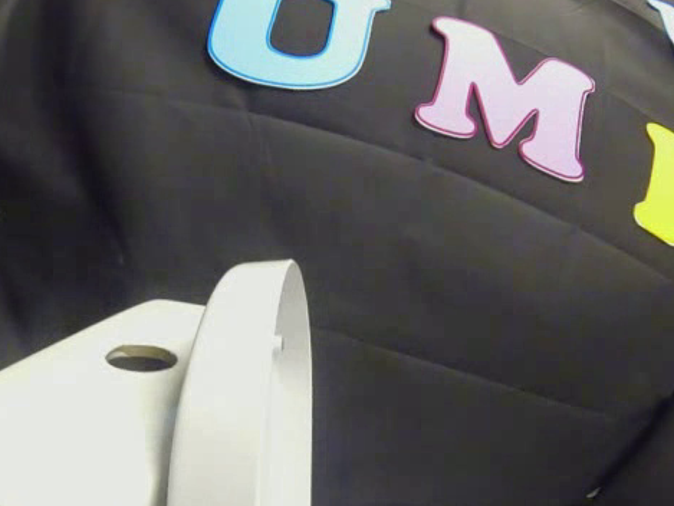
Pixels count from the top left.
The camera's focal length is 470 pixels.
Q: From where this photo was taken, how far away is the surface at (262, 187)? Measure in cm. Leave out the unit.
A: 82.5
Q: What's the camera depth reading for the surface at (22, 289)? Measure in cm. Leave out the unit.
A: 81.7
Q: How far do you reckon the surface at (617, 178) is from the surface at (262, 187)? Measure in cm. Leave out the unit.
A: 73.3
